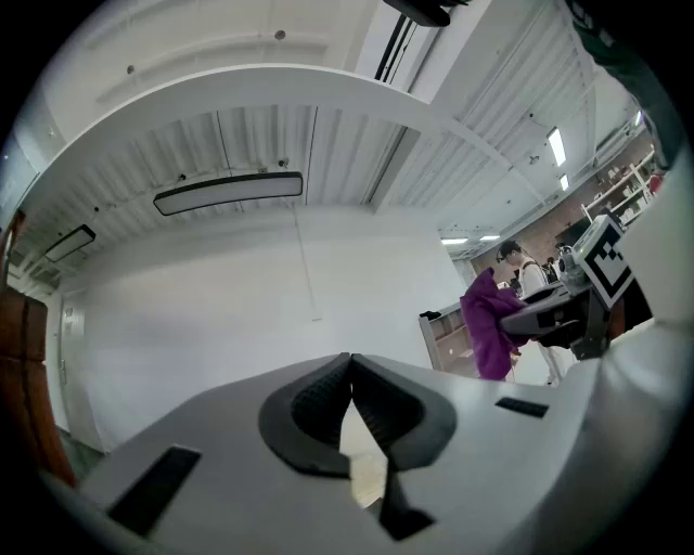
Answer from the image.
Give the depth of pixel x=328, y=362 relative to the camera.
93 mm
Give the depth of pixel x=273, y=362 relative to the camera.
1098 mm
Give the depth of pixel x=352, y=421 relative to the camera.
747 mm
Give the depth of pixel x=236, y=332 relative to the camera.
1102 mm
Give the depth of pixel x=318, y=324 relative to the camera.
1302 mm
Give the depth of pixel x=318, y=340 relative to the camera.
1251 mm
